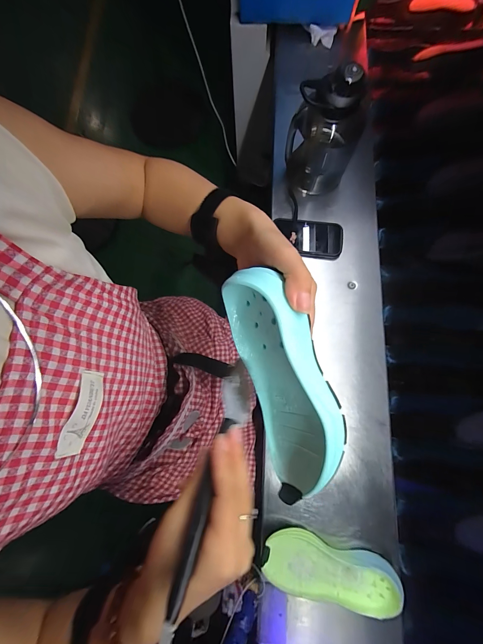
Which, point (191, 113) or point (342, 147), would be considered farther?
point (191, 113)

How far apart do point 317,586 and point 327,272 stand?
56.3 cm

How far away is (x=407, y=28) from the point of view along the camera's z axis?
806mm

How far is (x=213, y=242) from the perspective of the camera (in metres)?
0.298

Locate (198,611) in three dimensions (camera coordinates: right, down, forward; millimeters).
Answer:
(-76, 513, 493)

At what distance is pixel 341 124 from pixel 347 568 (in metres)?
0.746

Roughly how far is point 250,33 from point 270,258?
947 millimetres

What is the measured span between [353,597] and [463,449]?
1.102 feet

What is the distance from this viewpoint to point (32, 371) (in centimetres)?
18.9

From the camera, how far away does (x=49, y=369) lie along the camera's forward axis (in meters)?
0.199

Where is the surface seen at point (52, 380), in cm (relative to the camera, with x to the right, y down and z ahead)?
(-13.8, 4.3, 20.3)

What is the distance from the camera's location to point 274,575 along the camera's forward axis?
45.3 centimetres

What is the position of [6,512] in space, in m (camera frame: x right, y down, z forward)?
(-0.153, 0.124, 0.182)

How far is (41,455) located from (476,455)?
2.322 feet

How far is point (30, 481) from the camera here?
7.58 inches

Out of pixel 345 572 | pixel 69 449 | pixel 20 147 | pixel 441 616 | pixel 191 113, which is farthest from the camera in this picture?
pixel 191 113

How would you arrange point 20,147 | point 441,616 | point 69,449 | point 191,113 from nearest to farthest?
point 20,147 < point 69,449 < point 441,616 < point 191,113

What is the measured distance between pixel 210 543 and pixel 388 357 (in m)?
0.538

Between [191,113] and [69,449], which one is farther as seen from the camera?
[191,113]

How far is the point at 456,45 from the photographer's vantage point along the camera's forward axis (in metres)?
0.712

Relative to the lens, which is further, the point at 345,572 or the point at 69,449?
the point at 345,572

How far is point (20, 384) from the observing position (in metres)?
0.182

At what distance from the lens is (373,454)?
1.689ft
